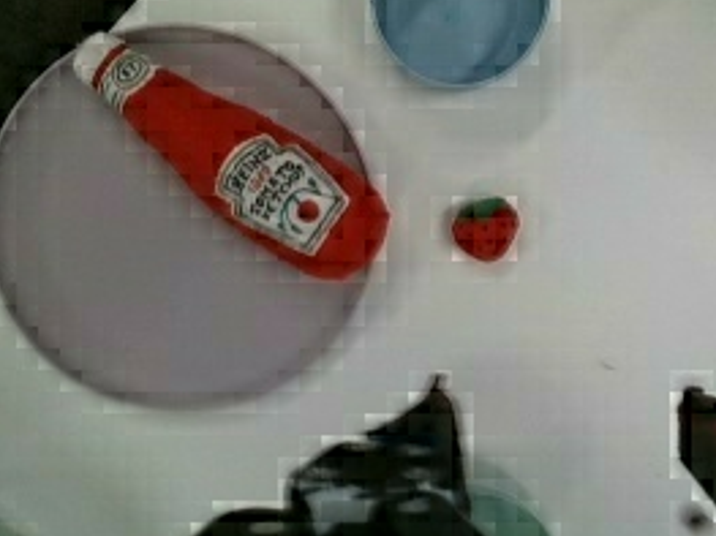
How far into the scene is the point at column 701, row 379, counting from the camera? about 508 millimeters
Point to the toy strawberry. column 485, row 227
